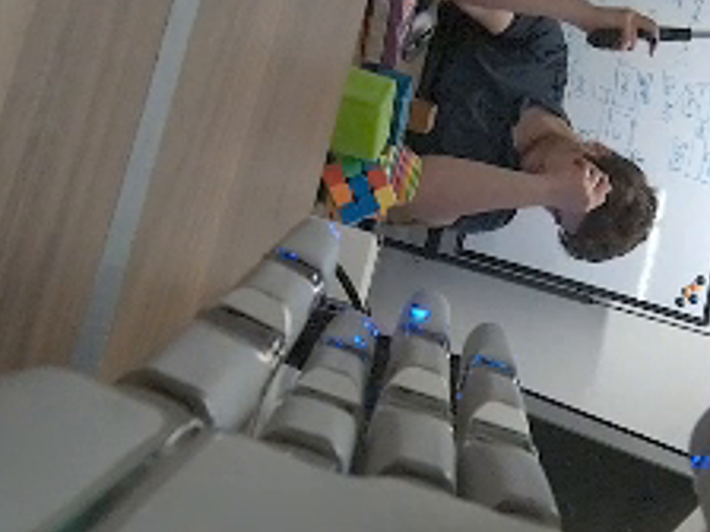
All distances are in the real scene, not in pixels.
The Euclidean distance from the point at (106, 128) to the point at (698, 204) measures 2.05 m.
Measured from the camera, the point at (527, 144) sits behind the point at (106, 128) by 1.17 m.
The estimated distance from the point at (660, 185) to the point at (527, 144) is 0.81 m.
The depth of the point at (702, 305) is 1.93 m.
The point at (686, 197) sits 1.98 m from the camera.
